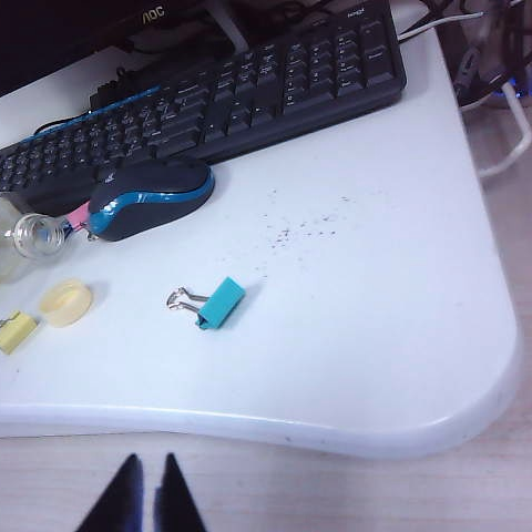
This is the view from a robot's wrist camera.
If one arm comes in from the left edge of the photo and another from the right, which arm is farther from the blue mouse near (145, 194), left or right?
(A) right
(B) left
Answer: (A) right
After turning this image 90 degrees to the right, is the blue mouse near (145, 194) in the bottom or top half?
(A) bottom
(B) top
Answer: (B) top
